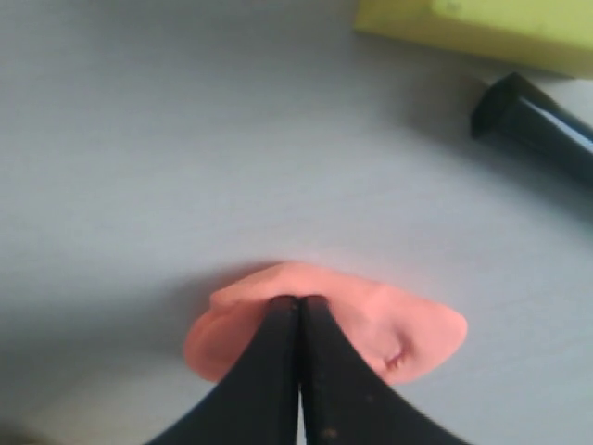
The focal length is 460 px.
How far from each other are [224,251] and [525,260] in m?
0.081

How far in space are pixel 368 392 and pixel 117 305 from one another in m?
0.077

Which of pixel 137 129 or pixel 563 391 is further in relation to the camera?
pixel 563 391

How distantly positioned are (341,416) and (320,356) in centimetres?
2.0

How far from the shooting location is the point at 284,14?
101 millimetres

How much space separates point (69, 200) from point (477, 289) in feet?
0.357

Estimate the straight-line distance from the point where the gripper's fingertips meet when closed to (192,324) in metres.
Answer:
0.030

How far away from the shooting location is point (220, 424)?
0.213ft

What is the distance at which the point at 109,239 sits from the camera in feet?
0.381

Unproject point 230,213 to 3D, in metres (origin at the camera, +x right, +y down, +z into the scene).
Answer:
(-0.016, 0.002, 0.115)

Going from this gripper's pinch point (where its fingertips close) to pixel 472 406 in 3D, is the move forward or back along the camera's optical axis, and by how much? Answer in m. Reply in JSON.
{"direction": "forward", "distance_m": 0.021}

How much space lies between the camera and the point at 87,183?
0.111 m

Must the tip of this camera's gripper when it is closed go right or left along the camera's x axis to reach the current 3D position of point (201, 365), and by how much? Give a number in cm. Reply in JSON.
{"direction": "left", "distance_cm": 2.5}

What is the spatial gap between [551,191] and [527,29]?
49 mm

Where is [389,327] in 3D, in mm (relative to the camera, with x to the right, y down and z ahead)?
(24, 31, 114)

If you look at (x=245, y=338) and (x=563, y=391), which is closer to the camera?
(x=245, y=338)

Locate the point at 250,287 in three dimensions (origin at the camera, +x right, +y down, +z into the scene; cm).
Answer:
(-1.1, 2.0, 11.1)

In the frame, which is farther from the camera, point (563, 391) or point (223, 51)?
point (563, 391)

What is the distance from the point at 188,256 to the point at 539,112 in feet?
0.290

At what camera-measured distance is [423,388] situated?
5.42 inches

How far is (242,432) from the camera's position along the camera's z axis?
0.206ft

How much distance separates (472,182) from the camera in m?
0.116

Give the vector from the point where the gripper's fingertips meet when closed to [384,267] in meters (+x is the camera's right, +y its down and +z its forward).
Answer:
(0.022, -0.017, 0.002)

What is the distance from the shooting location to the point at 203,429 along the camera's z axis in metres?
0.063

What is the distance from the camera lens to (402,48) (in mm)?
104
